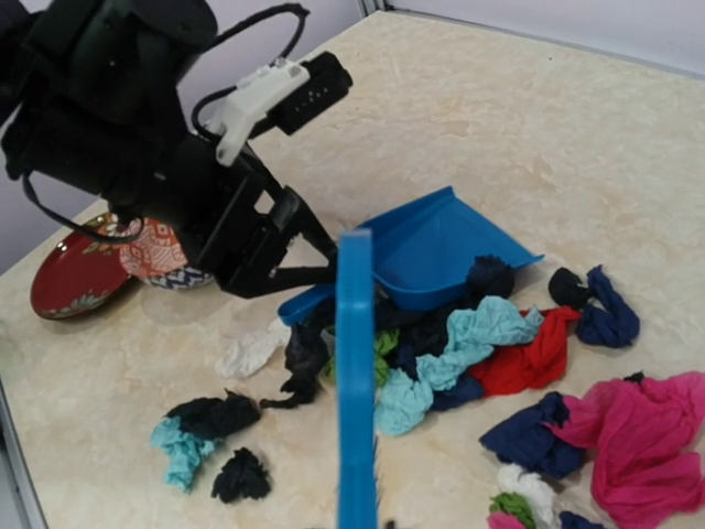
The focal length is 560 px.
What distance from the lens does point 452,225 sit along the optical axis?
0.460 metres

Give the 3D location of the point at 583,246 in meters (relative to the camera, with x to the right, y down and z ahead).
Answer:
(0.180, -0.014, 0.409)

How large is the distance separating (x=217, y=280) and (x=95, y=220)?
377 mm

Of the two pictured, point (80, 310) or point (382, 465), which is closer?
point (382, 465)

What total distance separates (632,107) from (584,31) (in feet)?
0.535

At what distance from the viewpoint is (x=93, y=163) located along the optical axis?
26.6 cm

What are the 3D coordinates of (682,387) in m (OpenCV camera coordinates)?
(0.188, 0.069, 0.283)

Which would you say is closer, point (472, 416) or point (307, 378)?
point (472, 416)

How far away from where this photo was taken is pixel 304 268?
0.349m

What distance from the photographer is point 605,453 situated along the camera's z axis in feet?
0.899

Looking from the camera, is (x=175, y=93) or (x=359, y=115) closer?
(x=175, y=93)

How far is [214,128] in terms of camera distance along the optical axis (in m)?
0.299

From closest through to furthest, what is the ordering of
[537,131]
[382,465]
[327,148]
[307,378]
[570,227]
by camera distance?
1. [382,465]
2. [307,378]
3. [570,227]
4. [537,131]
5. [327,148]

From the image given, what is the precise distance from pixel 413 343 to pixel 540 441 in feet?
0.352

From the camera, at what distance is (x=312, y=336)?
0.371 m

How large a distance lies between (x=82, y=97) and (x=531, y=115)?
1.428 feet

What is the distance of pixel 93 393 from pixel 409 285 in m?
0.287

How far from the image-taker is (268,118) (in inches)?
12.62

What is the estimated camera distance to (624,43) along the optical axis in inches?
22.64

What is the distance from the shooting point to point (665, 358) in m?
0.327

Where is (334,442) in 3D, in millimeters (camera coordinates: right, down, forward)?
(-8, 117, 362)

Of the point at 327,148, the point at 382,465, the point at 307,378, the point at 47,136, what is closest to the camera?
the point at 47,136

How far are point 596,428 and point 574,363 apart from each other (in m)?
0.062
